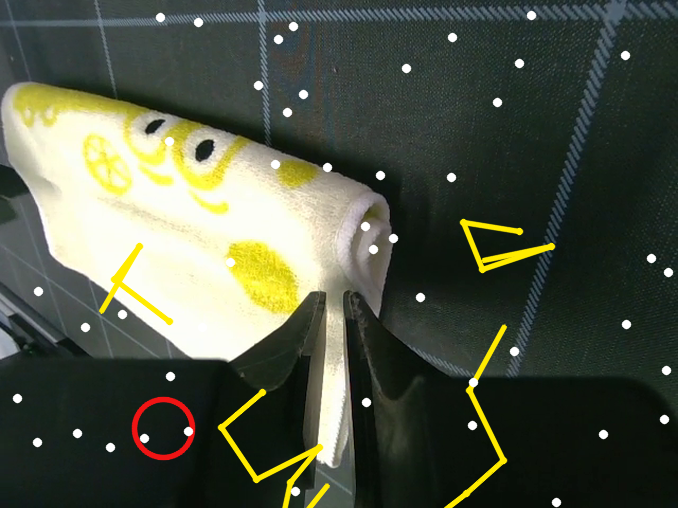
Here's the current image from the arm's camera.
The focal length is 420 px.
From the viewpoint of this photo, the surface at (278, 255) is 154 mm away.
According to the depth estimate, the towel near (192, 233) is 180 mm from the camera.
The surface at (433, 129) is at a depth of 118 mm.
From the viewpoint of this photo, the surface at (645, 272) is 100 mm away.
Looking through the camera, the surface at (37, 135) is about 221 mm away.
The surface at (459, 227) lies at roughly 125 mm from the camera.
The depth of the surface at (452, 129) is 115 mm.
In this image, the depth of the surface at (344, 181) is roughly 132 mm.
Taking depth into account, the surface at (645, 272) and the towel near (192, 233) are 161 mm apart.
